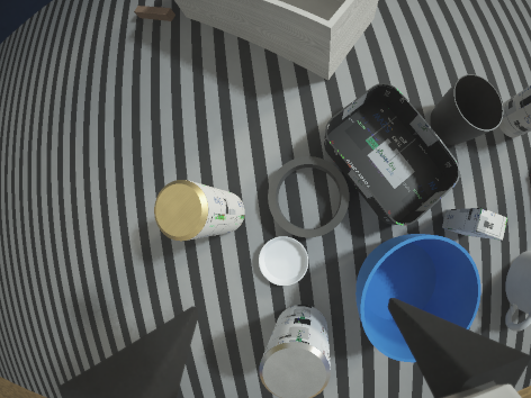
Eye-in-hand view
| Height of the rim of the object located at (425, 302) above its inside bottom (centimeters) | 9.2 |
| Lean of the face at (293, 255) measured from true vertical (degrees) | 90 |
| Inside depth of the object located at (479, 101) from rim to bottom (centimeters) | 7.7 |
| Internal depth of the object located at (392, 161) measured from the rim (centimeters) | 5.1 |
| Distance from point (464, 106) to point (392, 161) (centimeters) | 13.4 |
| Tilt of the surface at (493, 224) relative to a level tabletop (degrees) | 0 |
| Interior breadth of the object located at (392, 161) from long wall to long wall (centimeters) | 10.2 |
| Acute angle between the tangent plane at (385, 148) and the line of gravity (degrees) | 90 |
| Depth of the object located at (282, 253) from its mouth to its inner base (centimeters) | 1.1 |
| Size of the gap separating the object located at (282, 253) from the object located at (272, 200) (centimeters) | 0.5 |
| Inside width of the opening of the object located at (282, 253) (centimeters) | 5.8 |
